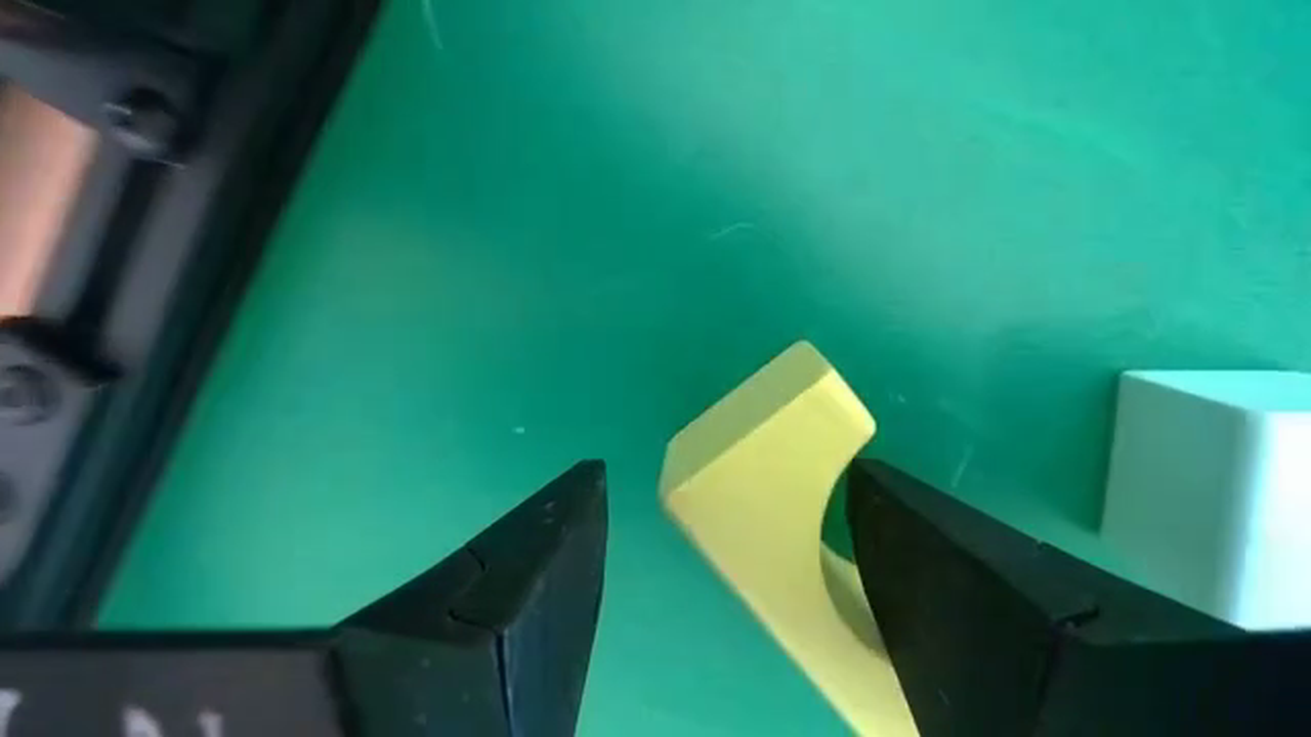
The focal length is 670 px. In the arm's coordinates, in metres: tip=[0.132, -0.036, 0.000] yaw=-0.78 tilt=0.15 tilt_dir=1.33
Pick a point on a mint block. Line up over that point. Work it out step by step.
Mint block: at (1209, 482)
Spot straight below the gripper: (722, 491)
Error right in the picture ≈ 0.069 m
Error up in the picture ≈ 0.007 m
Picture right, in the arm's axes = (cos(yaw), sin(yaw)) = (cos(-0.78), sin(-0.78)) = (0.711, -0.703)
Picture up, in the arm's axes = (-sin(yaw), cos(yaw)) = (0.703, 0.711)
Move = error right × picture right + error up × picture up = 0.069 × (0.711, -0.703) + 0.007 × (0.703, 0.711) = (0.054, -0.044) m
New position = tip + move = (0.132, -0.036) + (0.054, -0.044) = (0.186, -0.080) m
Length of the move = √(0.054² + (-0.044)²) = 0.070 m
Already lined up (within 0.02 m)? 0.070 ≥ 0.02, so no
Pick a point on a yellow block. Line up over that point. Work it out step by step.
Yellow block: at (763, 494)
Spot straight below the gripper: (722, 491)
Error right in the picture ≈ 0.006 m
Error up in the picture ≈ 0.010 m
Picture right, in the arm's axes = (cos(yaw), sin(yaw)) = (cos(-0.78), sin(-0.78)) = (0.711, -0.703)
Picture up, in the arm's axes = (-sin(yaw), cos(yaw)) = (0.703, 0.711)
Move = error right × picture right + error up × picture up = 0.006 × (0.711, -0.703) + 0.010 × (0.703, 0.711) = (0.011, 0.003) m
New position = tip + move = (0.132, -0.036) + (0.011, 0.003) = (0.143, -0.033) m
Length of the move = √(0.011² + 0.003²) = 0.011 m
Already lined up (within 0.02 m)? 0.011 < 0.02, so yes
